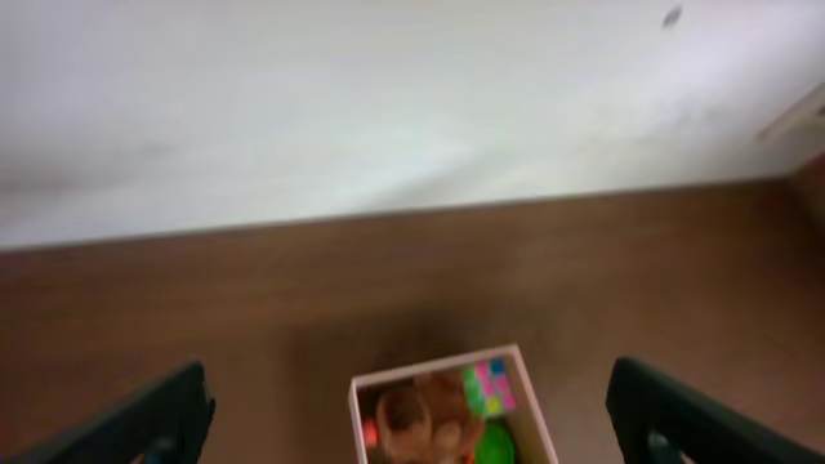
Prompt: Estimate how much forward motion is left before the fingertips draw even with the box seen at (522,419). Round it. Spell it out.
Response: twenty-six centimetres

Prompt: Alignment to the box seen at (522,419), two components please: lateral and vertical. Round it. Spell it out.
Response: twelve centimetres to the right, thirty-two centimetres down

